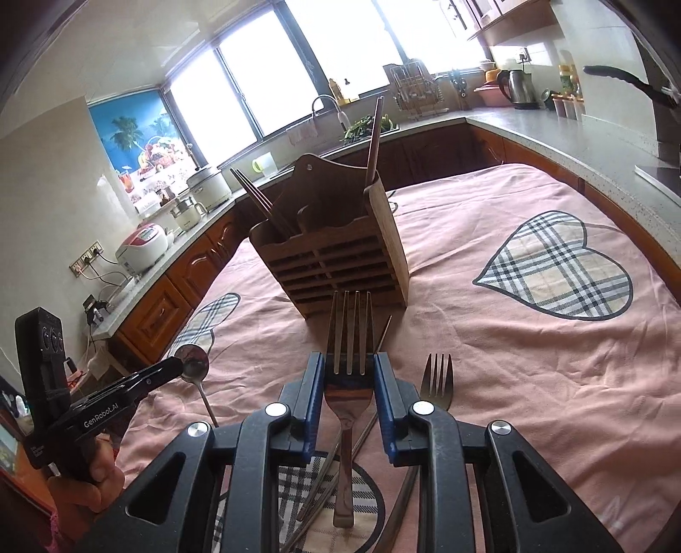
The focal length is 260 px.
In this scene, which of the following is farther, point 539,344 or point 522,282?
point 522,282

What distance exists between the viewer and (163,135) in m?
1.58

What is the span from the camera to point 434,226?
391 millimetres

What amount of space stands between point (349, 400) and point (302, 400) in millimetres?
35

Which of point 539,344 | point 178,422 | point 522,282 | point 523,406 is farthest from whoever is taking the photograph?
point 178,422

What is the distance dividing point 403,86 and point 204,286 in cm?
160.0

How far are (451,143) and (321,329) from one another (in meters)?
1.20

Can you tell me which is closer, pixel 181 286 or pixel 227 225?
pixel 181 286

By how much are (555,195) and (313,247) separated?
1.307 ft

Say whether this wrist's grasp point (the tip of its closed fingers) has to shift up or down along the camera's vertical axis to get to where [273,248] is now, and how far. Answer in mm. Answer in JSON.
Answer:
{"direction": "up", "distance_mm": 84}

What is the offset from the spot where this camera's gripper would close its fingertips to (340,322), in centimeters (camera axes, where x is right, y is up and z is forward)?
(-0.4, 2.0, 1.2)

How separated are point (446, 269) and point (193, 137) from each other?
2650mm

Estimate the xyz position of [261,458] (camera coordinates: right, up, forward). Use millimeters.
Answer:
(-21, -41, 53)

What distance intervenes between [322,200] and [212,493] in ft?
0.94

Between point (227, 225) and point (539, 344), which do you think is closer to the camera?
point (539, 344)

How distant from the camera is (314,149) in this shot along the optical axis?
1.68m

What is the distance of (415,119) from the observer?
128.9 cm

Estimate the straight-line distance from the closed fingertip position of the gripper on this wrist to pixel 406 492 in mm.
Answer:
114

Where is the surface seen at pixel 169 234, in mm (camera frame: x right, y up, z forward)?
(-1039, 338, 1264)

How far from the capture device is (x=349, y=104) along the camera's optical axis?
1.45 metres

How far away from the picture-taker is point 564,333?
0.17 m

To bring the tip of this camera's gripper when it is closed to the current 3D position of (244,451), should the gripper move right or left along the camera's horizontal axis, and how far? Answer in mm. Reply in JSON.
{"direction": "left", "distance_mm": 27}

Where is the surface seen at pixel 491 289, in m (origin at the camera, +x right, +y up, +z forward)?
(0.156, 0.003, 0.252)

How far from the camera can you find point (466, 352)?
0.695 ft

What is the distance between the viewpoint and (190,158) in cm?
191.0

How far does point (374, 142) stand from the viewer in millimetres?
226

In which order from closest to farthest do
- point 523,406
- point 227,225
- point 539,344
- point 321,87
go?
1. point 523,406
2. point 539,344
3. point 227,225
4. point 321,87
